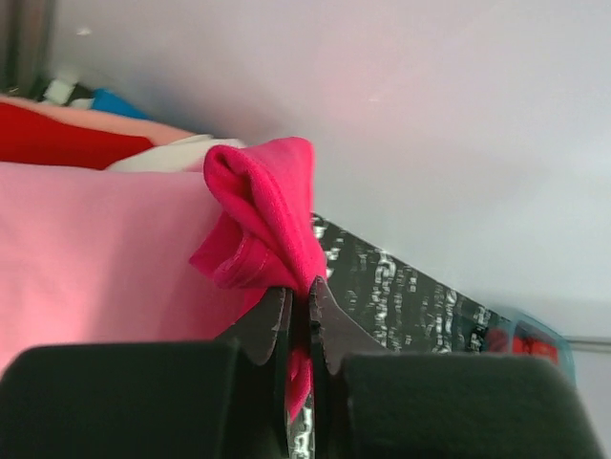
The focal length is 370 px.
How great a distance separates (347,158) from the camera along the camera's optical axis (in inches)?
15.60

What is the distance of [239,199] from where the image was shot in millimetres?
123

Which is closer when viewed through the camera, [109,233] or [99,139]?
[109,233]

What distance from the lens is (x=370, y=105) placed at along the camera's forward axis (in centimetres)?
31.1

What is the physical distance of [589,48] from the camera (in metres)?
0.222

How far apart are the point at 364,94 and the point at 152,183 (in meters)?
0.177

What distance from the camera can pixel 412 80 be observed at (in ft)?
0.904

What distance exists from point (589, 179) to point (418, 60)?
0.209 metres

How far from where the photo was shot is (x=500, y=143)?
1.051ft

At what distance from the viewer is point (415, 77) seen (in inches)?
10.76

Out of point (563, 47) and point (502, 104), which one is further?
point (502, 104)

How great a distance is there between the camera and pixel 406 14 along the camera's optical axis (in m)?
0.228

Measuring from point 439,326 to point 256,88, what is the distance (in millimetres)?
587

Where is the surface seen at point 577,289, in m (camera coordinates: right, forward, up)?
(0.450, 0.613, -0.094)

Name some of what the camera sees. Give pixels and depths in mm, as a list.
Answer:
- pinkish-red shirt (271, 219): 119 mm
- light pink shirt (96, 249): 223 mm

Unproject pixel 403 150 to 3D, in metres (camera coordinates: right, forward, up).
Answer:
(0.094, 0.361, 0.080)

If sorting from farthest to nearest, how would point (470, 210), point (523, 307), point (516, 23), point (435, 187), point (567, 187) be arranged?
point (523, 307)
point (470, 210)
point (435, 187)
point (567, 187)
point (516, 23)
